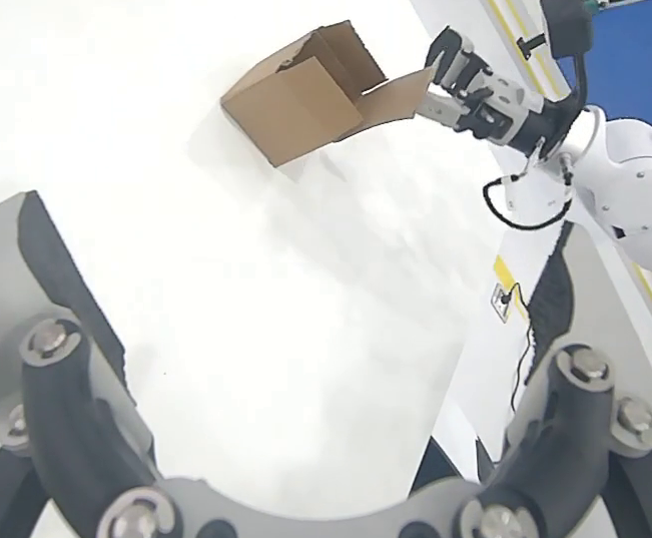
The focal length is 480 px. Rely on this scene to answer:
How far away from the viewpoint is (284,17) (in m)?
0.52

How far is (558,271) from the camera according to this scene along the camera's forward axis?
0.364ft

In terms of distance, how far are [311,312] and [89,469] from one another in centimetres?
39.9

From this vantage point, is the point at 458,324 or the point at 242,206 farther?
the point at 458,324

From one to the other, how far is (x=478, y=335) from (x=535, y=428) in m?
1.85

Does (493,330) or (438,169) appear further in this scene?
(493,330)

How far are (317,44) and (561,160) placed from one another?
25.2 cm

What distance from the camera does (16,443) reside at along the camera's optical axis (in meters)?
0.08

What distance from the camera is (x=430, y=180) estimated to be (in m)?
0.68

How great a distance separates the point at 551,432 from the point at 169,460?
1.037ft

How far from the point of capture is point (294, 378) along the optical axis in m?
0.44

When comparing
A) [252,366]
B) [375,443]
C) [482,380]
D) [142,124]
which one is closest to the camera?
[142,124]

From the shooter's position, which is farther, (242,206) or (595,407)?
(242,206)

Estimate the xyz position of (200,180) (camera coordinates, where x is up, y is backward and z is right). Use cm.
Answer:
(7.5, -40.1, -10.7)

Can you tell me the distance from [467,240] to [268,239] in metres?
0.38

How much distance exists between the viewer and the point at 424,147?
68.4 centimetres

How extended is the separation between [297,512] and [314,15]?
531mm

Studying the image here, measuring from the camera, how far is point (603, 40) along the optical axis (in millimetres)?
2673

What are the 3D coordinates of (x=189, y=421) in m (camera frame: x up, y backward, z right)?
(-0.108, -0.356, -0.097)

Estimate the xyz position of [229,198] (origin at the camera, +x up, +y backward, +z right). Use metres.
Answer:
(0.062, -0.420, -0.085)

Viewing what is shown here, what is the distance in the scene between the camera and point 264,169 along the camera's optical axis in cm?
45.6

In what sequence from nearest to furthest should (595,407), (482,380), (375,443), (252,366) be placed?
(595,407) < (252,366) < (375,443) < (482,380)

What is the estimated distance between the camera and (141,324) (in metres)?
0.34
